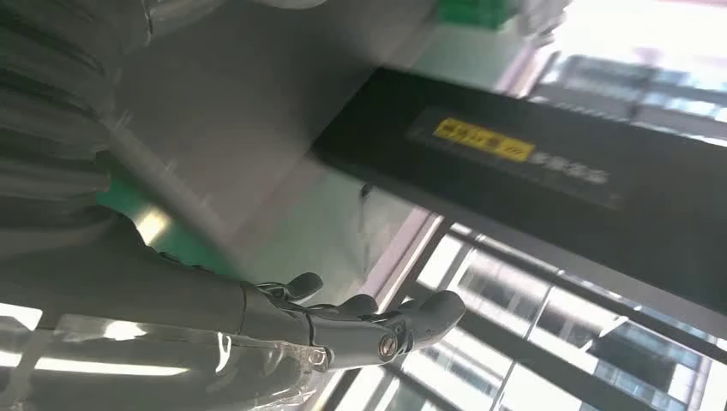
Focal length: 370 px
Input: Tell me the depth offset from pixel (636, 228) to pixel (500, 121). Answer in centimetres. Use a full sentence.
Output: The difference in camera distance, pixel (500, 121) minus pixel (636, 228), is 8.4 cm.
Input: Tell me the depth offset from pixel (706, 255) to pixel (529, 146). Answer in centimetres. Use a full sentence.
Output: The difference in camera distance, pixel (529, 146) minus pixel (706, 255), is 8.3 cm.
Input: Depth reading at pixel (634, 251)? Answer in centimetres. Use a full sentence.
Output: Relative to the camera, pixel (634, 251) sits at a depth of 27.1 cm.
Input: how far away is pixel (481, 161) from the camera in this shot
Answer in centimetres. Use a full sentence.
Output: By my estimate, pixel (481, 161) is 34.5 cm from the camera.
